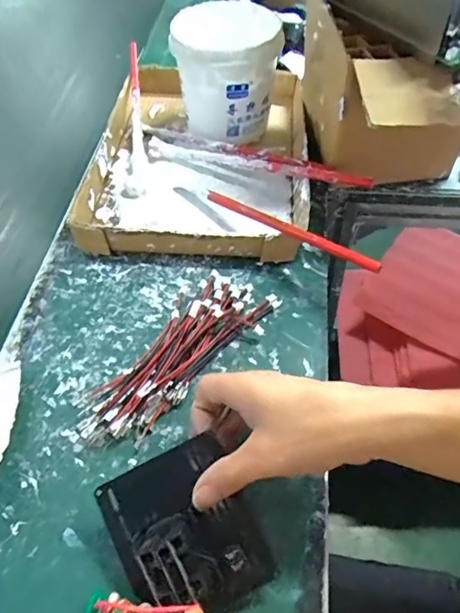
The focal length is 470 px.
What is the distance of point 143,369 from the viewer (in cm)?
40.1

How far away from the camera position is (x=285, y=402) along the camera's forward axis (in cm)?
27.8

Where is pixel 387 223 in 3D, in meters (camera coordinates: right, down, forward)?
(0.191, -0.100, 0.575)

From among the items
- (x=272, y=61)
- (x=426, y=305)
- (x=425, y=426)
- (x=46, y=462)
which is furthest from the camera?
(x=426, y=305)

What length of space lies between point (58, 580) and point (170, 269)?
274 millimetres

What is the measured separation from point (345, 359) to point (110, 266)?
615 mm

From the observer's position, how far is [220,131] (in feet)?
1.879

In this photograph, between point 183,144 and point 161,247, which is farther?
point 183,144

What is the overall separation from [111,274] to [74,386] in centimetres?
12.3

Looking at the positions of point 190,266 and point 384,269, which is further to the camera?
point 384,269

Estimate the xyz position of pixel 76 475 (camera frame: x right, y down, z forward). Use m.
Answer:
(-0.115, 0.126, 0.354)

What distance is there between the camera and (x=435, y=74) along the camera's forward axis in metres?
0.407

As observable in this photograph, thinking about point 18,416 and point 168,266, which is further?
point 168,266

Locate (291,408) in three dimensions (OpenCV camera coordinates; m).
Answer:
(0.036, 0.059, 0.274)

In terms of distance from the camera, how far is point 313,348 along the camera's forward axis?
411 mm

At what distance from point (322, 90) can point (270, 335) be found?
0.284 m

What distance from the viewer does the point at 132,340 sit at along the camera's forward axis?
423 millimetres

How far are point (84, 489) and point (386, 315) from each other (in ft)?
2.505

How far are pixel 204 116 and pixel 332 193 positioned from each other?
0.594ft

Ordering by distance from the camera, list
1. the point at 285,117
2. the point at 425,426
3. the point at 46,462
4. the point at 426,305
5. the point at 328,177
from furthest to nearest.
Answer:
the point at 426,305 → the point at 285,117 → the point at 328,177 → the point at 46,462 → the point at 425,426

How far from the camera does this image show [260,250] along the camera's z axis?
1.513ft

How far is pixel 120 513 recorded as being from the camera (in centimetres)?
30.6

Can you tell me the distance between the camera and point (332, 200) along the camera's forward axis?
21.62 inches
